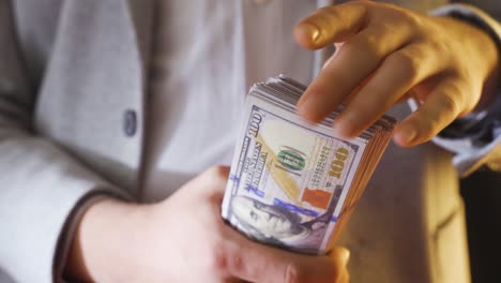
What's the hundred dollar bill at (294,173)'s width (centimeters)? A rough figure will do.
7 cm
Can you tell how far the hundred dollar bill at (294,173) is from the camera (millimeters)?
381 mm
